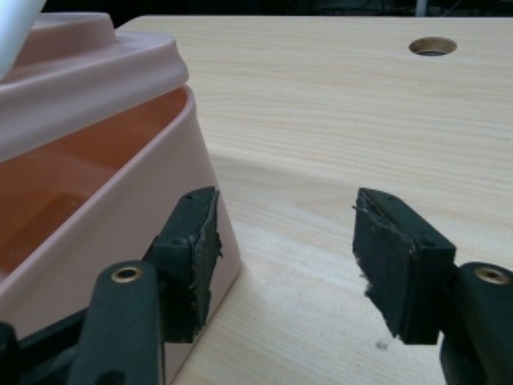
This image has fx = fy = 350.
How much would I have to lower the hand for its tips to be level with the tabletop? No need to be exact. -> approx. 113 millimetres
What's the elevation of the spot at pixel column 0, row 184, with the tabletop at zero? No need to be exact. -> approx. 44 millimetres
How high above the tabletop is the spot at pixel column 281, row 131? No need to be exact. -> approx. 0 millimetres
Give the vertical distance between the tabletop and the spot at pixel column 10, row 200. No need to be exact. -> approx. 28 millimetres
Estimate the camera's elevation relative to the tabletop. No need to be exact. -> approx. 198 millimetres
